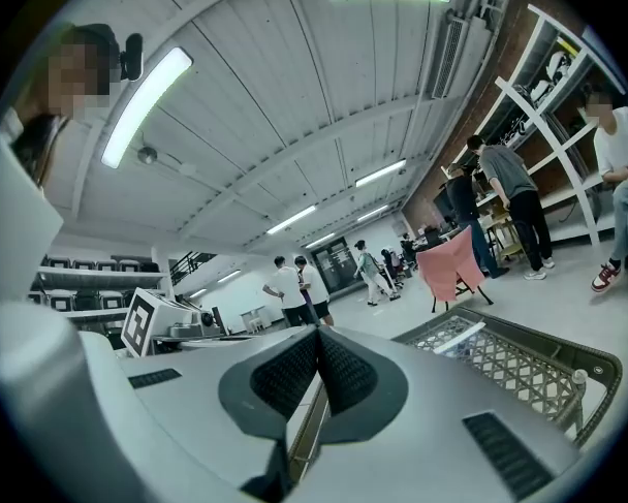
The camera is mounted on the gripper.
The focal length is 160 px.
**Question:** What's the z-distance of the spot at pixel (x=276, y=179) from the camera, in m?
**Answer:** Around 2.578 m.

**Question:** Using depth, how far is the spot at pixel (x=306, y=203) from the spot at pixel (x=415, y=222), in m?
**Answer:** Around 4.412 m.

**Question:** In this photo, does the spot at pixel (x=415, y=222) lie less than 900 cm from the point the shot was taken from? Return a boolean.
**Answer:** True

